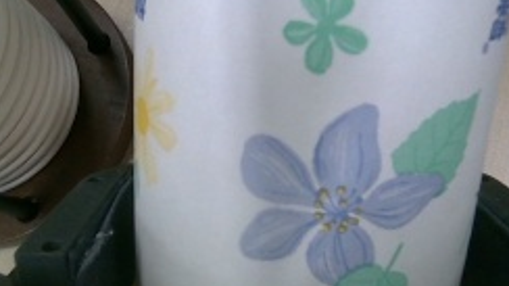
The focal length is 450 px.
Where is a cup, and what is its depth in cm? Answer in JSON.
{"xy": [324, 21], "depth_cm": 4.5}
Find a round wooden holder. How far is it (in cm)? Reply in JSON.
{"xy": [97, 149], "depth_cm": 15.7}
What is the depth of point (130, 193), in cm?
7.9
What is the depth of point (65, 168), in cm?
15.6
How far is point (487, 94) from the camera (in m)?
0.053
